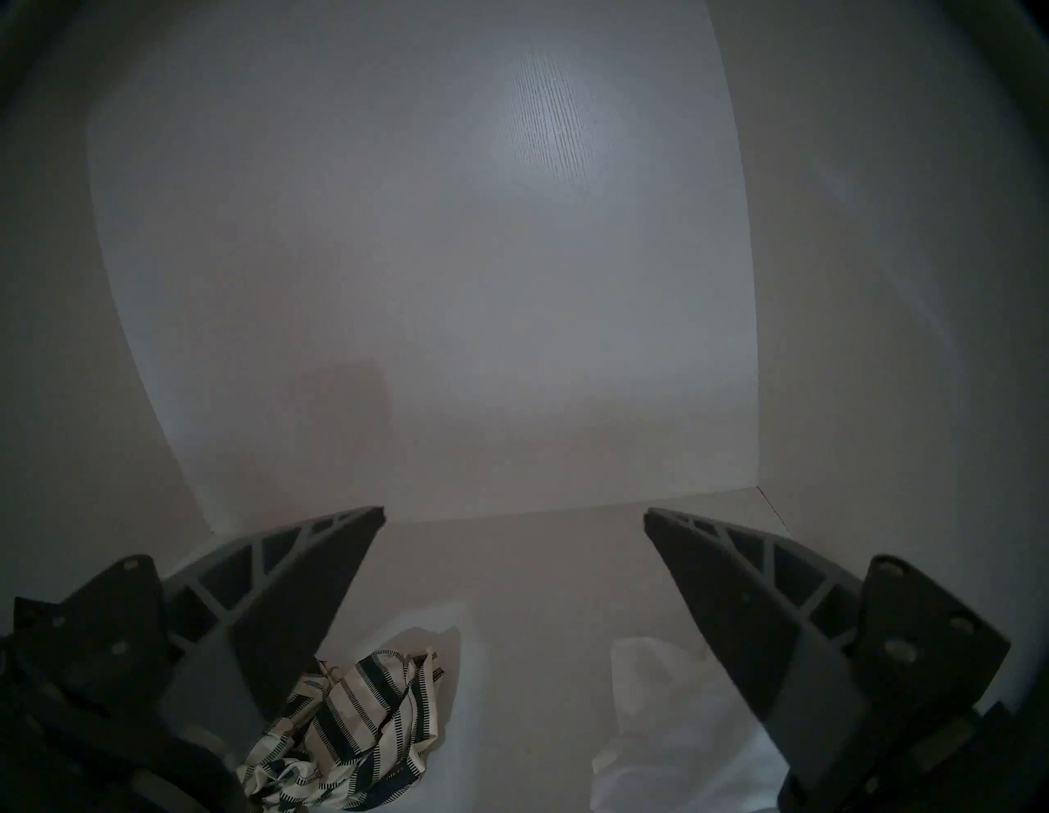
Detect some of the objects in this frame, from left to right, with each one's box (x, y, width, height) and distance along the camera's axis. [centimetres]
1. striped cloth: [237, 648, 206, 163], 25.7 cm
2. white cloth: [590, 638, 198, 175], 23.1 cm

